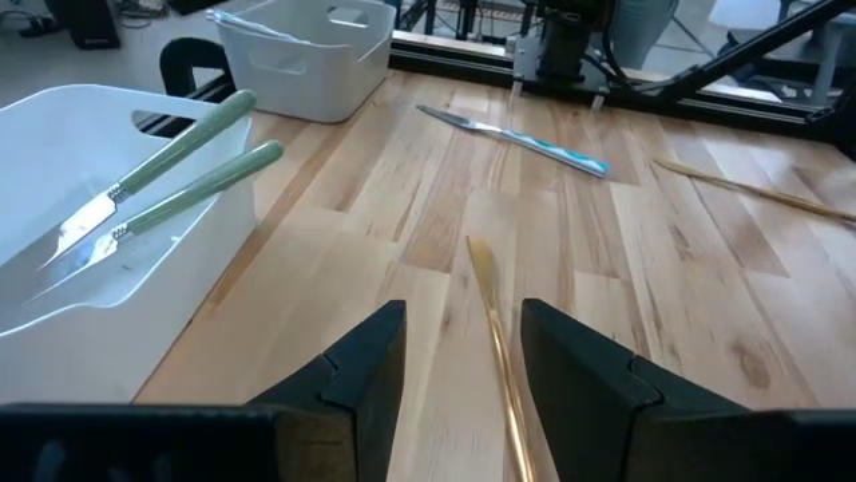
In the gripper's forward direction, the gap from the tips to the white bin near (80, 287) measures 13.7 cm.
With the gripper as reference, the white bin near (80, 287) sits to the left.
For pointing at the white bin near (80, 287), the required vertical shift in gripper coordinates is down.
